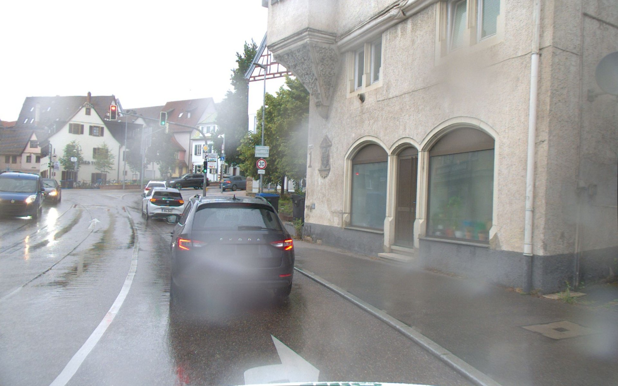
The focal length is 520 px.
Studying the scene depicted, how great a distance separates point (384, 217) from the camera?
1318cm

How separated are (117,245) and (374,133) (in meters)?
7.73

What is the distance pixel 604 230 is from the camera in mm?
8750

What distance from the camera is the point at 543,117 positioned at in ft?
26.7

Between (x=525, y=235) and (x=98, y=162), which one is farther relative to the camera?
(x=98, y=162)

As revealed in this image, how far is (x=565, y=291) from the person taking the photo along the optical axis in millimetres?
7847

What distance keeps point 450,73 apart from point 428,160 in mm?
1802

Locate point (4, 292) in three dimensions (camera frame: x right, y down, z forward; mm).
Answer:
(-4551, 1443, 7648)

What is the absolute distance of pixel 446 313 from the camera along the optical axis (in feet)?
33.6

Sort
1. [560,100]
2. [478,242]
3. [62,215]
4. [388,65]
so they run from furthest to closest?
[62,215] → [388,65] → [478,242] → [560,100]

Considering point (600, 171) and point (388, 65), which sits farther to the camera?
point (388, 65)

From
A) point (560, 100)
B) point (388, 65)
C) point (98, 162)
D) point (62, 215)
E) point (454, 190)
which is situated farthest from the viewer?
point (98, 162)

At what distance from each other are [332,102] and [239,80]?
182 feet

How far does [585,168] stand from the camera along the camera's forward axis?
8452 millimetres

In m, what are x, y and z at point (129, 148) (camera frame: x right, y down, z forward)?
(-21.08, -4.53, 59.29)

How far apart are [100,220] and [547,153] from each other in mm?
19690

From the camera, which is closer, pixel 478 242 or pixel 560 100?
pixel 560 100

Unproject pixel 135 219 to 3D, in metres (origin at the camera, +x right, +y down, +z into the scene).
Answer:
(-8.31, 1.33, 24.12)

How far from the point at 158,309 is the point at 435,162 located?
22.6ft

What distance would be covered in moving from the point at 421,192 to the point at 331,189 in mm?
4553

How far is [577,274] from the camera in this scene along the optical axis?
8.36m

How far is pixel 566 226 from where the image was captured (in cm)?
817

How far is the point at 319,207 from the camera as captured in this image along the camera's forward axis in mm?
16074
